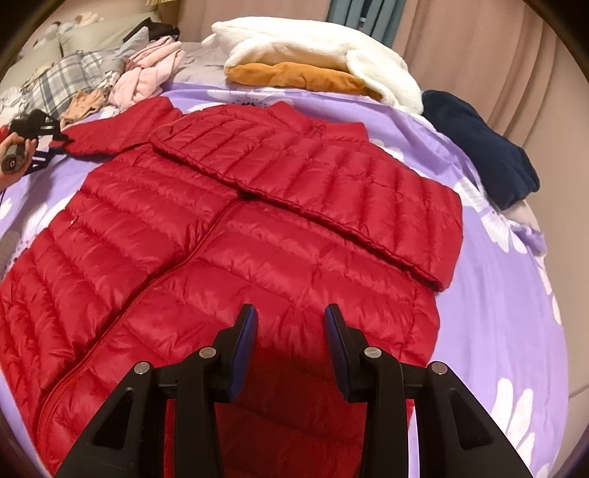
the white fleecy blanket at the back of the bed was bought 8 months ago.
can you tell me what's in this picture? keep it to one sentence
a red quilted puffer jacket is spread out on a purple flowered bedsheet, with black gripper fingers in front and folded fabrics and piles of clothes around the far side of the bed.

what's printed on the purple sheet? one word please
flowers

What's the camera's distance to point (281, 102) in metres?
0.352m.

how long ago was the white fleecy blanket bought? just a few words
8 months ago

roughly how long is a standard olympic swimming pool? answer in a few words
about 50 meters

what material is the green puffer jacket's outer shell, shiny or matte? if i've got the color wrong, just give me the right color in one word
red

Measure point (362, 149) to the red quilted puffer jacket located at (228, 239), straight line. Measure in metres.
0.253m.

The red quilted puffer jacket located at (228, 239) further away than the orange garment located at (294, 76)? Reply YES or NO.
NO.

